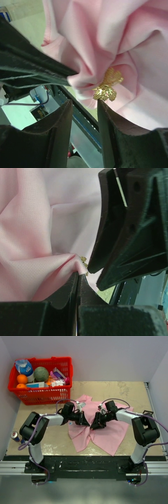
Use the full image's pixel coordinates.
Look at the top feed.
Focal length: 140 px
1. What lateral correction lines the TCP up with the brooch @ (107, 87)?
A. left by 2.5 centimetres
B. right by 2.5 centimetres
B.
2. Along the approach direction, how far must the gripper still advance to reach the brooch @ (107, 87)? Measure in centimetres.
1.1 centimetres
